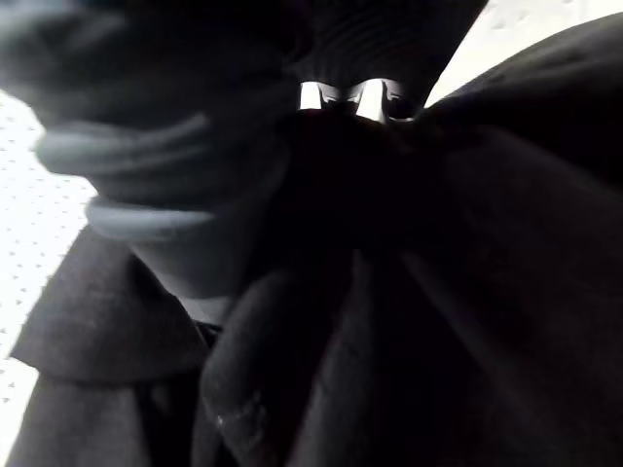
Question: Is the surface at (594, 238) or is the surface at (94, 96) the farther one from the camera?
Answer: The surface at (594, 238).

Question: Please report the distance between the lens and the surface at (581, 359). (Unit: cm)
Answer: 6.4 centimeters.

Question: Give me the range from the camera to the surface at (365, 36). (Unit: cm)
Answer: 6.7 centimeters.

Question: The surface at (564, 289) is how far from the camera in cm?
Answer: 7.2 centimeters.

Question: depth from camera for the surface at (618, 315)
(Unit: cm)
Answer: 6.6 centimeters.

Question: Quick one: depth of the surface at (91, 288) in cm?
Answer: 6.9 centimeters.

